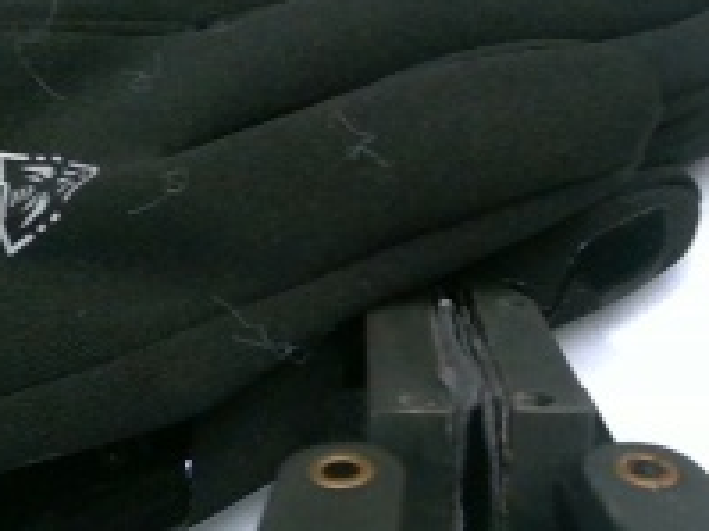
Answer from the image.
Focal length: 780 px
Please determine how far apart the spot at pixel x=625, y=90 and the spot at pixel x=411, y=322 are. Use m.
Roughly 0.039 m.
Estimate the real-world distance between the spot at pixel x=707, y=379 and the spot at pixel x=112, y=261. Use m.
Roughly 0.084 m.
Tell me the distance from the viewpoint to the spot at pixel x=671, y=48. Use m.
Roughly 0.100 m.
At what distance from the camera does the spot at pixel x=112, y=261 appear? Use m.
Roughly 0.085 m.
